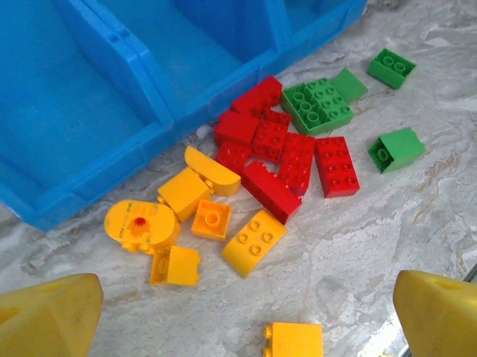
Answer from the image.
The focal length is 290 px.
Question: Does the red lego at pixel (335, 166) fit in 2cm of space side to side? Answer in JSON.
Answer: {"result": false}

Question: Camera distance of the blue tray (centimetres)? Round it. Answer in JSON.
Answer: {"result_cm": 37}

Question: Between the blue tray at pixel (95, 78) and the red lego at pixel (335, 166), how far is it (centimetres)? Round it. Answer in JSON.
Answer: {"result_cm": 32}

